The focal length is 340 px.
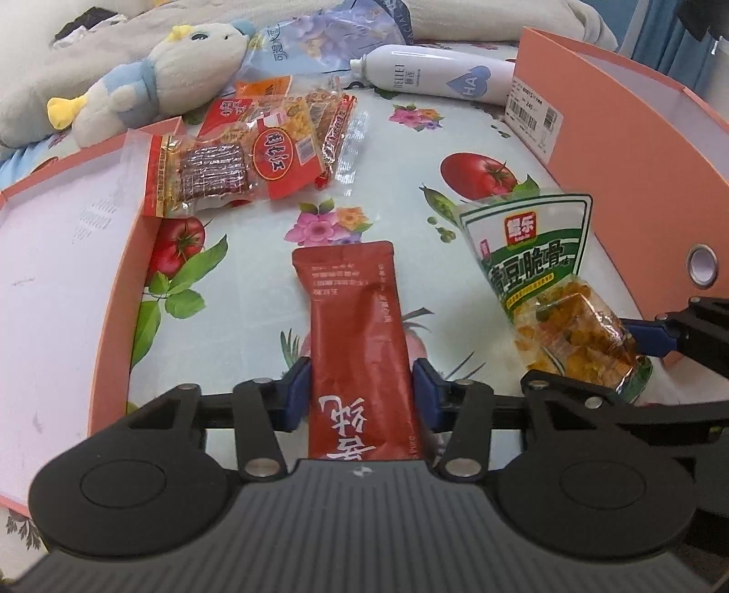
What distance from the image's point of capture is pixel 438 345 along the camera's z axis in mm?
179

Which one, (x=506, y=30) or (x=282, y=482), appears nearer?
(x=282, y=482)

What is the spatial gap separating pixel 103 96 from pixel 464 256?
1.255ft

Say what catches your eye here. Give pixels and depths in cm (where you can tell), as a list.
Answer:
- fruit-print tabletop (401, 151): 28.2 cm
- shallow pink box lid (69, 256)
- long red sachet (356, 329): 15.5 cm

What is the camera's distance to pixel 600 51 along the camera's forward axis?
0.804 feet

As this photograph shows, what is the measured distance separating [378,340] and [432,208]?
0.128 metres

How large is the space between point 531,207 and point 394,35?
32.2 cm

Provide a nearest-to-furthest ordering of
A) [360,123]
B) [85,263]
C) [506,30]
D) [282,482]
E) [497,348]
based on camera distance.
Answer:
[282,482] → [497,348] → [85,263] → [360,123] → [506,30]

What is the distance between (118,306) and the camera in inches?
6.26

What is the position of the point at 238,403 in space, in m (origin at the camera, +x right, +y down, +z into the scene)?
(-0.035, 0.033, 0.086)

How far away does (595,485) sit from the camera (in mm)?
45

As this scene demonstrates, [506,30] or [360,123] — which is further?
[506,30]

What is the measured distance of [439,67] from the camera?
1.010 feet

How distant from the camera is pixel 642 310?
7.24 inches

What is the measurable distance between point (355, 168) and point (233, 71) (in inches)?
7.86

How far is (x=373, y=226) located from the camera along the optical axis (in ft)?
0.752

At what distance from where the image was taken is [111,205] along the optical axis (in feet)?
0.806

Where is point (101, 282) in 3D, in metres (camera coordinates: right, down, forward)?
(-0.195, -0.002, 0.198)
